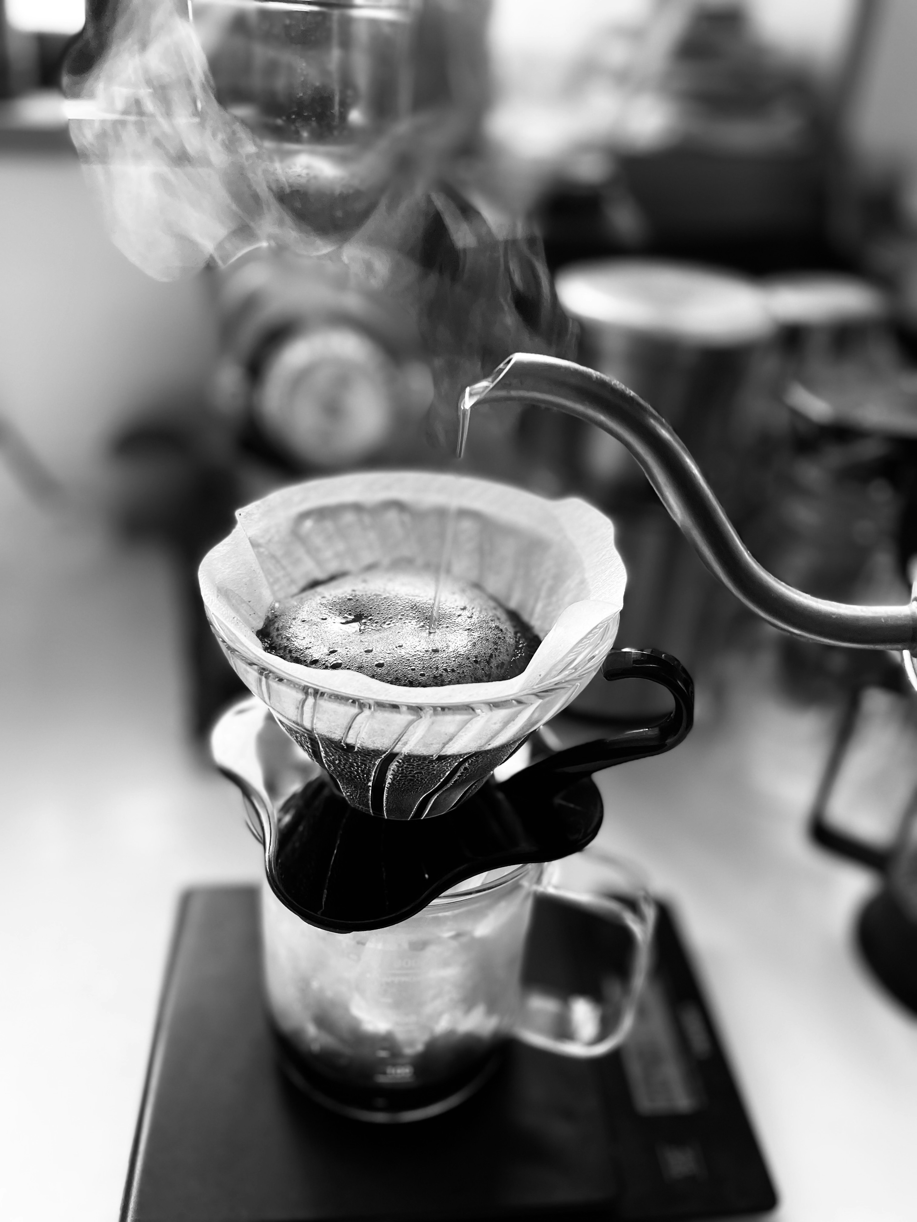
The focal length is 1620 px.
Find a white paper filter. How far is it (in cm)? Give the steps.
Location: (412, 530)
Endpoints: (214, 629), (618, 611)
Size in pixels = √((618 - 214)² + (629 - 611)²) = 404 px
Real size ≈ 12.5 cm
Depth = focal length · real size / size in pixels = 1620 · 12.5 / 404 = 50.1 cm
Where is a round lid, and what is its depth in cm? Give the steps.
Location: (666, 301)
Endpoints: (557, 284), (772, 320)
Size in pixels = √((772 - 557)² + (320 - 284)²) = 218 px
Real size ≈ 9.6 cm
Depth = focal length · real size / size in pixels = 1620 · 9.6 / 218 = 71.3 cm
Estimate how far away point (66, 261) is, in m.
0.824
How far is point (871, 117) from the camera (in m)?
1.058
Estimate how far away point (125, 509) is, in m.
0.893
